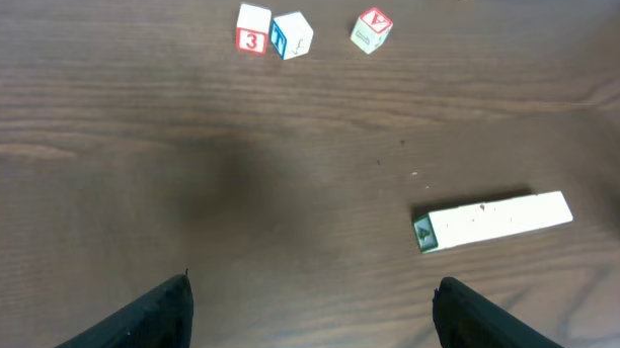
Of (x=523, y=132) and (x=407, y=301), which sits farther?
(x=523, y=132)

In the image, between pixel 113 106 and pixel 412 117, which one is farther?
pixel 412 117

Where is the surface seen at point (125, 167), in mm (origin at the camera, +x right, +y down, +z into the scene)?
(-147, -5, 262)

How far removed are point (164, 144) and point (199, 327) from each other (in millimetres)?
148

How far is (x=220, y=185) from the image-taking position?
0.27 metres

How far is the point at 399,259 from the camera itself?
0.28m

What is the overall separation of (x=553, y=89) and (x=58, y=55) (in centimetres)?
54.6

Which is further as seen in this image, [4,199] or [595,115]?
[595,115]

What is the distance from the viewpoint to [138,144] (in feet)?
0.89

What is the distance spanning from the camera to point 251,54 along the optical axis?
13.01 inches

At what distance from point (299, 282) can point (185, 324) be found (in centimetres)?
17.3

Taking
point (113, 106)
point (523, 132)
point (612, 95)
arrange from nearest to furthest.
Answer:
point (113, 106) < point (523, 132) < point (612, 95)

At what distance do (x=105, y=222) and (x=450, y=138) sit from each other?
12.84 inches

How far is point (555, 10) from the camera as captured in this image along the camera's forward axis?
0.48 m

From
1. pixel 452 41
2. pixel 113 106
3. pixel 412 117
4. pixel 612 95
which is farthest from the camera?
pixel 612 95

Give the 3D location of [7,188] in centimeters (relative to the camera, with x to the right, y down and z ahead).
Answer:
(-21.8, 1.1, 23.8)

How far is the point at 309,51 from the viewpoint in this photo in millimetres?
349

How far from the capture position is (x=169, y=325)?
0.08 meters

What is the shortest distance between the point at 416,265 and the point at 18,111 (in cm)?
34.8

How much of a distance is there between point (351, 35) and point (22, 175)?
12.77 inches

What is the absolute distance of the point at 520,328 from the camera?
0.06 metres

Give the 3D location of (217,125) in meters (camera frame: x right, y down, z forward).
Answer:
(-0.082, -0.043, 0.294)

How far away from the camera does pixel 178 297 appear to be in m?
0.09
